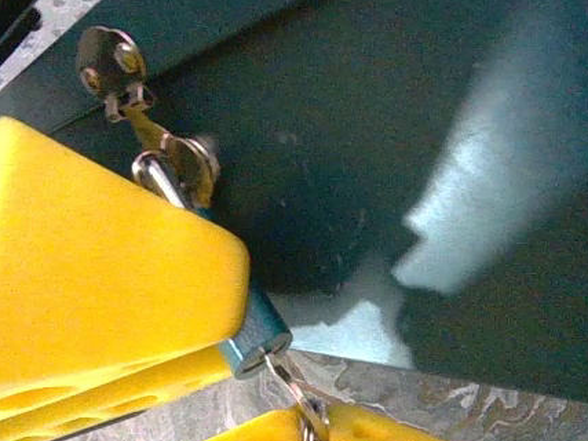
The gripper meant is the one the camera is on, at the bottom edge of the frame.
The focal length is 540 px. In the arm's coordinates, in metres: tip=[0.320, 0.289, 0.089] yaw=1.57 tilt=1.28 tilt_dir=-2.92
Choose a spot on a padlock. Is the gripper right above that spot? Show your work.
Padlock: pixel (255, 338)
Going straight down, the gripper lands at: (315, 434)
Offset right in the picture ≈ 0.007 m (measured parallel to the ground, though from here the point appears left of the landing spot)
Offset up in the picture ≈ 0.004 m
Picture right, in the arm's axes = (cos(yaw), sin(yaw)) = (cos(1.57), sin(1.57)) = (0.001, 1.000)
Picture up, in the arm's axes = (-sin(yaw), cos(yaw)) = (-1.000, 0.001)
Move = offset right × picture right + offset up × picture up = 0.007 × (0.001, 1.000) + 0.004 × (-1.000, 0.001) = (-0.004, 0.007) m
Goal = tip + move = (0.320, 0.289) + (-0.004, 0.007) = (0.316, 0.296) m
Length of the move = √((-0.004)² + 0.007²) = 0.008 m
Lined up (within 0.02 m)? 0.008 < 0.02, so yes
